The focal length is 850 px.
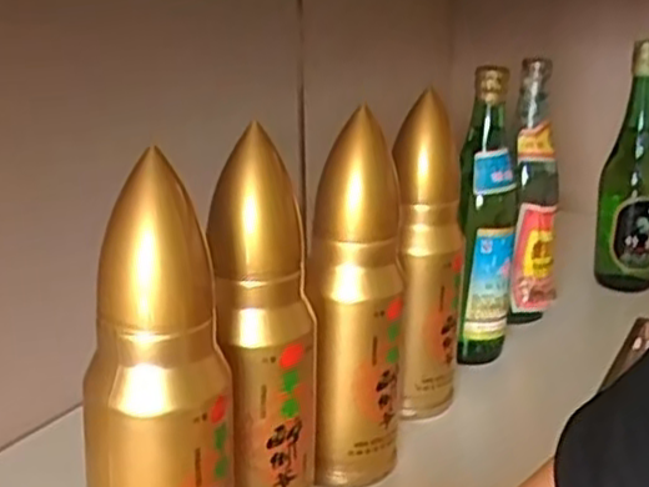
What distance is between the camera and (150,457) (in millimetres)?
394

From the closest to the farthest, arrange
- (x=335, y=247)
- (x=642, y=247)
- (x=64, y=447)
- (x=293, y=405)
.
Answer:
(x=293, y=405)
(x=335, y=247)
(x=64, y=447)
(x=642, y=247)

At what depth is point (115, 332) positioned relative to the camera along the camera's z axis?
38.6 cm

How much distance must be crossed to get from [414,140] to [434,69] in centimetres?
60.2

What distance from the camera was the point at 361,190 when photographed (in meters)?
0.540

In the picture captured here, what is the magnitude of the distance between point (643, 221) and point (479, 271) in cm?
27.9

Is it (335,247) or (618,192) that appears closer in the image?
(335,247)

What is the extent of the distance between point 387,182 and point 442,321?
13.6 centimetres

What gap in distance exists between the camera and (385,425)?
565mm

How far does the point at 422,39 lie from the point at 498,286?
50.5 centimetres

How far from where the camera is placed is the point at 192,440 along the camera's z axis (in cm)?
39.8

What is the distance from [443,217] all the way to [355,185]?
0.375ft

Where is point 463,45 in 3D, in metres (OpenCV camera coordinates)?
(0.200, -0.284, 1.225)

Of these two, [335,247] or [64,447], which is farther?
[64,447]

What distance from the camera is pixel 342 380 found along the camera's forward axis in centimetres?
54.0

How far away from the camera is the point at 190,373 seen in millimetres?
395

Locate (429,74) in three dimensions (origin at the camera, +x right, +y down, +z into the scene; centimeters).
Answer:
(14.6, -23.3, 117.7)

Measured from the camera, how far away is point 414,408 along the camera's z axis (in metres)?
0.657

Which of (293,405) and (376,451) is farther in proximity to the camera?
(376,451)

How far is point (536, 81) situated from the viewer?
2.590 ft

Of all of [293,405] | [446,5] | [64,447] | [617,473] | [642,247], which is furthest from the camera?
[446,5]

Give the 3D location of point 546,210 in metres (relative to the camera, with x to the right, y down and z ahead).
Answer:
(0.212, -0.032, 0.816)

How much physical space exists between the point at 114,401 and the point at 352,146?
0.218 metres
